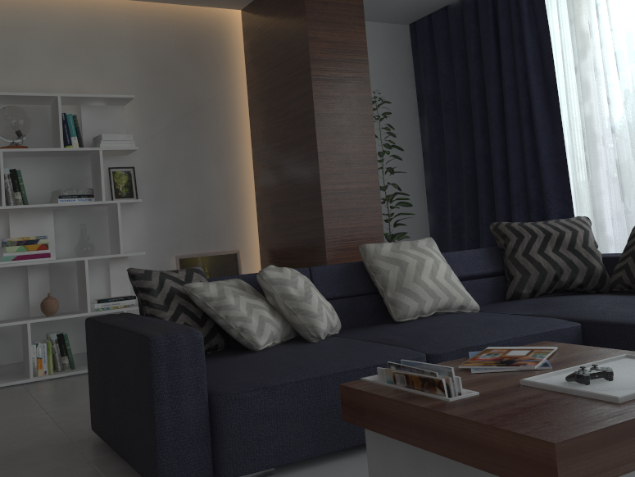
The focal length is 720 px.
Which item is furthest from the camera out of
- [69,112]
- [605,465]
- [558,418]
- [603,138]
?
[69,112]

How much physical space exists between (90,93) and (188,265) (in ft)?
4.63

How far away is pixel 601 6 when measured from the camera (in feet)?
15.0

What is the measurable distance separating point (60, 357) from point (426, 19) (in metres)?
3.93

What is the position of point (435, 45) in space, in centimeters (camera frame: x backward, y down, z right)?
(-600, -163, 100)

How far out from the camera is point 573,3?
15.7 ft

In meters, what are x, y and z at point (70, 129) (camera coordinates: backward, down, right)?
(-4.84, -0.73, -1.65)

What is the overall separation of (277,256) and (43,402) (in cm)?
190

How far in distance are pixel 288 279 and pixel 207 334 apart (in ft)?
1.31

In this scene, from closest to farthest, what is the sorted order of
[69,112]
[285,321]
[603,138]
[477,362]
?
[477,362], [285,321], [603,138], [69,112]

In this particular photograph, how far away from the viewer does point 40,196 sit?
4.95m

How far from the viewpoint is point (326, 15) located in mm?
4710

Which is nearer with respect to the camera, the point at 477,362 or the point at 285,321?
the point at 477,362

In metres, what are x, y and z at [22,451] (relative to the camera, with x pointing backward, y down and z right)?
(-3.02, 0.85, -1.18)

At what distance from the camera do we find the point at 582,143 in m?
4.90

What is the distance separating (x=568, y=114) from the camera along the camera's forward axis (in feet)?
16.2

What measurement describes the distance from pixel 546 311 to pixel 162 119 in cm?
322

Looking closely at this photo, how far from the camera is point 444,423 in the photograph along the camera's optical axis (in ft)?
5.40

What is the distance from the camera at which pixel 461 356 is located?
9.05 feet

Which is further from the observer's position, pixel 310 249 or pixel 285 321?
pixel 310 249

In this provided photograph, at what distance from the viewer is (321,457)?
2548 mm

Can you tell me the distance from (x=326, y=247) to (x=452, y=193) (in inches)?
69.2
